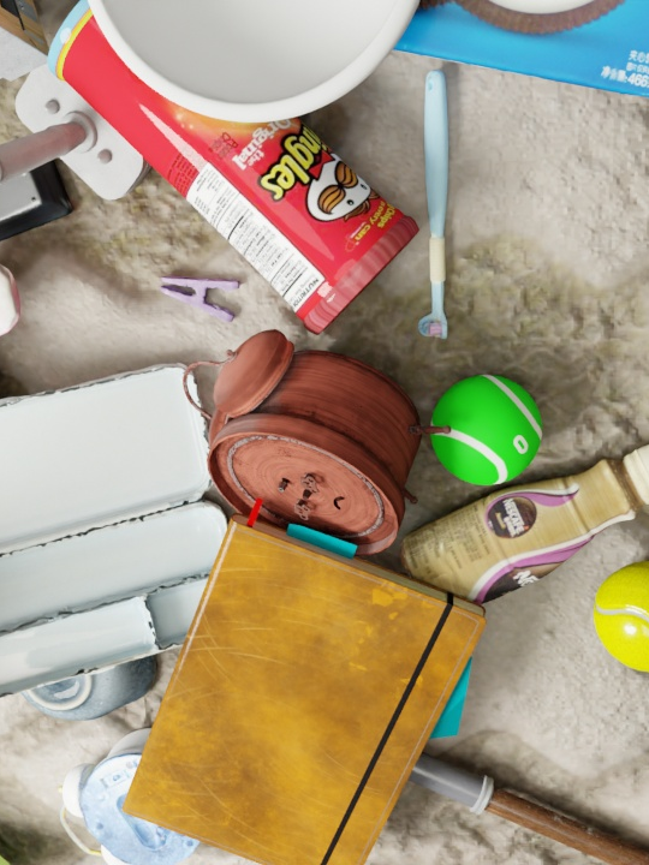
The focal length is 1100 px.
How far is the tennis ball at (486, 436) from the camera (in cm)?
65.3
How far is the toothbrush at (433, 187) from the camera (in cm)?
64.8
